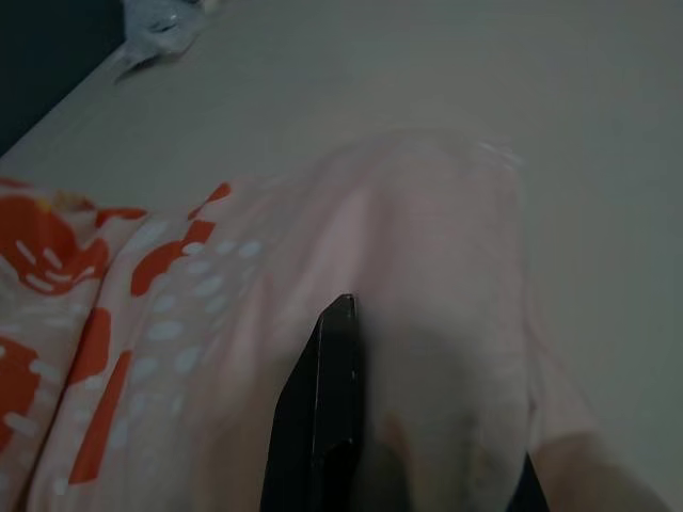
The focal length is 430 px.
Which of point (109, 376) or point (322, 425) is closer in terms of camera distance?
point (322, 425)

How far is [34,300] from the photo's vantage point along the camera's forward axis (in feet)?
0.73

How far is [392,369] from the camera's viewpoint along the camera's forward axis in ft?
0.28

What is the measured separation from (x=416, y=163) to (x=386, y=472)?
0.10 meters

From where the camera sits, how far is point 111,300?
233 mm

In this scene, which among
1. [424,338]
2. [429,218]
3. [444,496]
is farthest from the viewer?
[429,218]

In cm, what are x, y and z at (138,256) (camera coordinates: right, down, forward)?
(-11.9, 0.5, 25.6)

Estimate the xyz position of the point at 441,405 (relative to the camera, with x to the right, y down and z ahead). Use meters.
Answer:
(0.017, 0.027, 0.075)

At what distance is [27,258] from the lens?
0.788 feet

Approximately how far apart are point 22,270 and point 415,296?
0.768ft

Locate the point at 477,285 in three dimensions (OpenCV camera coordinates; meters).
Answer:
(0.032, 0.009, 0.103)

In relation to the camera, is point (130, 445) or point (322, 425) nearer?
point (322, 425)

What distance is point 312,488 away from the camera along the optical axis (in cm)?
6.3

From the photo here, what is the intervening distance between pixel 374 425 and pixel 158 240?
22.3cm

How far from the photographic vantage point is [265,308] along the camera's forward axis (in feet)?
0.42

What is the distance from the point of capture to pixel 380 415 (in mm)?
78

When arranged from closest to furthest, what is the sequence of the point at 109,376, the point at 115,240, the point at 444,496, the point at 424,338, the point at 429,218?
the point at 444,496 → the point at 424,338 → the point at 429,218 → the point at 109,376 → the point at 115,240

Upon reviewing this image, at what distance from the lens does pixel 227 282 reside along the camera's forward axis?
19.7 cm

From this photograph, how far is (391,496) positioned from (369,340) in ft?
0.10

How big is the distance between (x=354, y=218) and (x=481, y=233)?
0.126 feet

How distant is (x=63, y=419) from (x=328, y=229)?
0.478 feet

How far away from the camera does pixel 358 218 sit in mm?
136

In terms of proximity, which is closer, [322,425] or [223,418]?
[322,425]
